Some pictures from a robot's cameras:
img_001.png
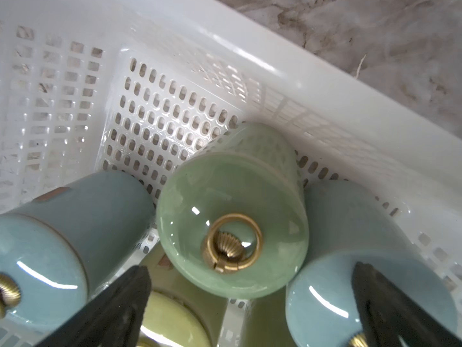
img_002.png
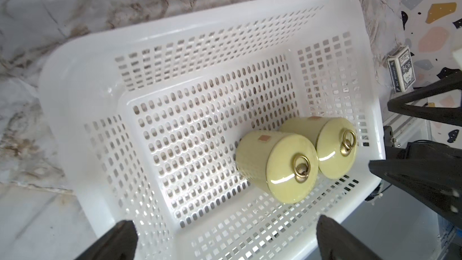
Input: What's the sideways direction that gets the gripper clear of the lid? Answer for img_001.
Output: right
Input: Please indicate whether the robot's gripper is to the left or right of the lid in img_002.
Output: left
